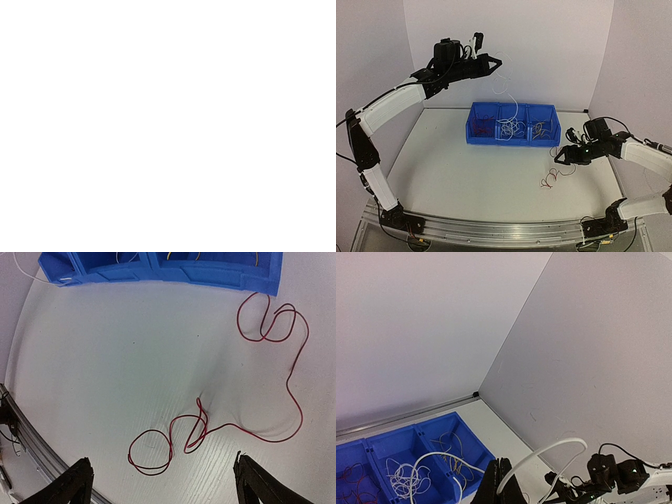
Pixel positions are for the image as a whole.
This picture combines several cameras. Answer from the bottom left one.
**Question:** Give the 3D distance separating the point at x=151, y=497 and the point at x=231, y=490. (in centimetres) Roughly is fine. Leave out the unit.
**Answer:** 12

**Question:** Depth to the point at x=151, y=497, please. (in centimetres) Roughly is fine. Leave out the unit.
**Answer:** 23

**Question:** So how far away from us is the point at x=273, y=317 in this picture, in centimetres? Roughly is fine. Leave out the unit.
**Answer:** 18

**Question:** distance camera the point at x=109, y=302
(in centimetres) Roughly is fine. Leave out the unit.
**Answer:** 30

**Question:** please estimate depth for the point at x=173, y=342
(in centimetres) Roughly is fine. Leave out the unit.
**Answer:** 24

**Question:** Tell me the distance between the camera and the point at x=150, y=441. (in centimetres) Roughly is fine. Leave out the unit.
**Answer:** 24

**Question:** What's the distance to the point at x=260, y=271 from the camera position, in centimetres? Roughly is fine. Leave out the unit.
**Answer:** 14

